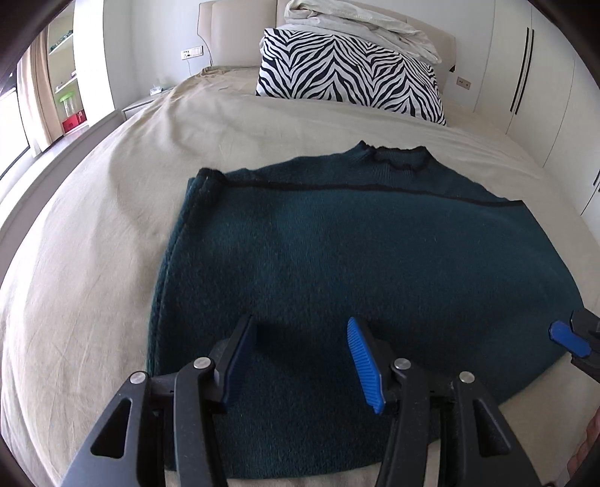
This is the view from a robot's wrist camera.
### 20 centimeters — is the zebra-print pillow located at (348, 75) closer than that to the camera?
A) No
B) Yes
A

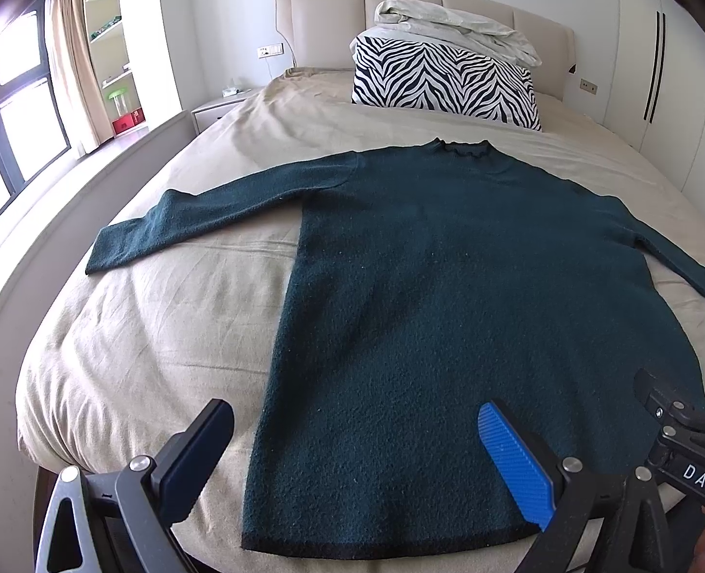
### 100 centimeters — is the zebra-print pillow located at (446, 80) closer than that to the camera?
A) No
B) Yes
B

